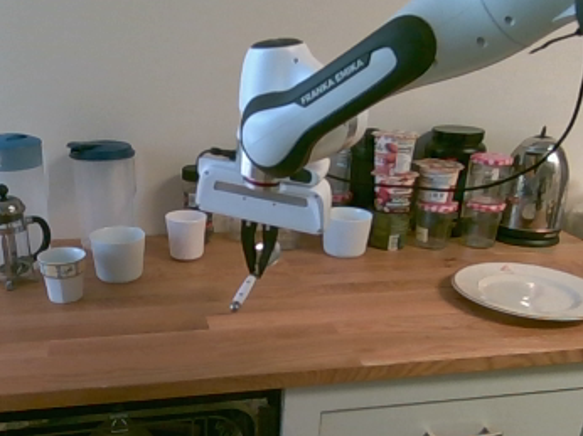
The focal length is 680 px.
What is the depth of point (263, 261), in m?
1.019
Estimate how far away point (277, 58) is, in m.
0.826
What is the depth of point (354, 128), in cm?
81.7
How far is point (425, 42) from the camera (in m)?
0.637
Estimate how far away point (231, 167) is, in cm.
96.0
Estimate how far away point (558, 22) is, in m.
0.608
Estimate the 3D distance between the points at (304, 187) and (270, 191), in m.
0.054
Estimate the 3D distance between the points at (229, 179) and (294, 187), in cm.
9.6
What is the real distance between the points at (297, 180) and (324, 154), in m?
0.110
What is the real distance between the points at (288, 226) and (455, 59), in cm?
35.8
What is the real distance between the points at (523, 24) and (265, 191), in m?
0.406
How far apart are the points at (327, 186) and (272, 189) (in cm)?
7.8
